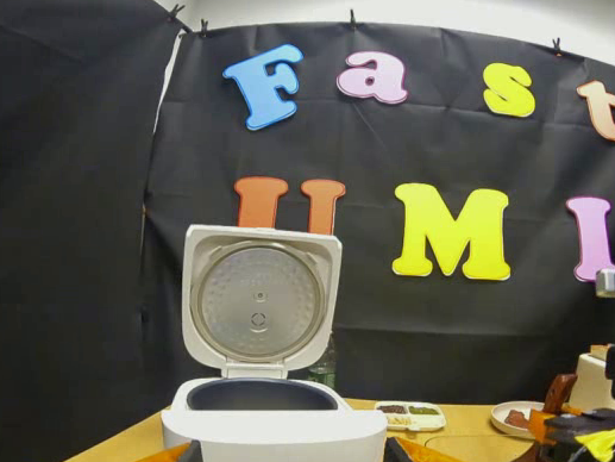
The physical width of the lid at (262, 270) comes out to 22.0 cm.
